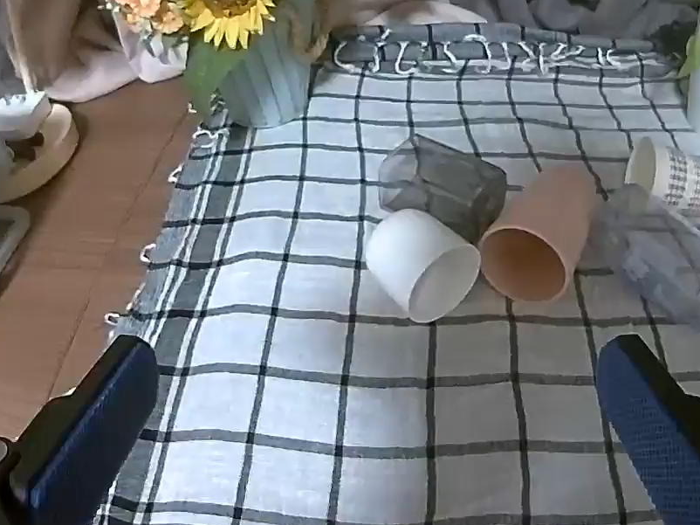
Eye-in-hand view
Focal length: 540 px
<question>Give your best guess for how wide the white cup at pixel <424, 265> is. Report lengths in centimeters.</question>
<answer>8.4 cm.</answer>
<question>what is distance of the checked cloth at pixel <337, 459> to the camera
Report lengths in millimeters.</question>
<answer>308 mm.</answer>
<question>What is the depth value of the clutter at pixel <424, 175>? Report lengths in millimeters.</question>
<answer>517 mm.</answer>
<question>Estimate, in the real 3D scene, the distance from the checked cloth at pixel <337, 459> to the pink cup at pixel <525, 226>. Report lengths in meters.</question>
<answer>0.200 m.</answer>
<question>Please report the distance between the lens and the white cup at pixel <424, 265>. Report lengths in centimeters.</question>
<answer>35.0 cm.</answer>
